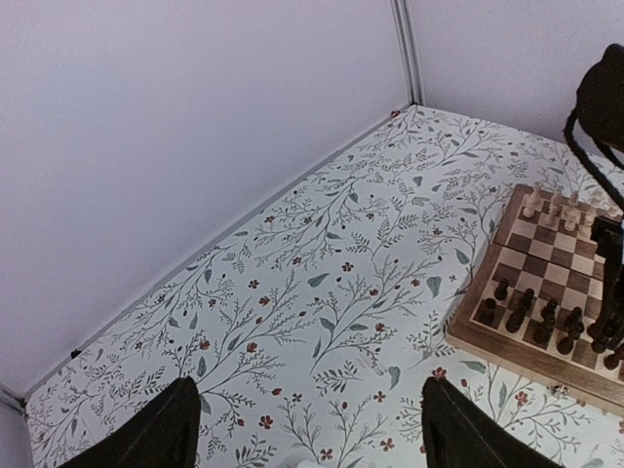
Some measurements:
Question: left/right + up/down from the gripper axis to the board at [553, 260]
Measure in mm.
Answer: right by 302 mm, down by 93 mm

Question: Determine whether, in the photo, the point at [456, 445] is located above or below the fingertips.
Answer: below

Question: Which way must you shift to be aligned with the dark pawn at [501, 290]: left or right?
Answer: right

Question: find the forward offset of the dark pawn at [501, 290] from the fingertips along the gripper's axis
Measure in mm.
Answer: about 199 mm

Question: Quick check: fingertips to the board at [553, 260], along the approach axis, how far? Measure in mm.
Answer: about 225 mm

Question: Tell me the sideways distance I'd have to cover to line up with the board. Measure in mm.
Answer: right by 302 mm

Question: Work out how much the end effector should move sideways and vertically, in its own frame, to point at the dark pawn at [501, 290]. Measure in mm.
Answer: right by 211 mm, down by 112 mm

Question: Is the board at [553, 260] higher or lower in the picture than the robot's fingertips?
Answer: higher

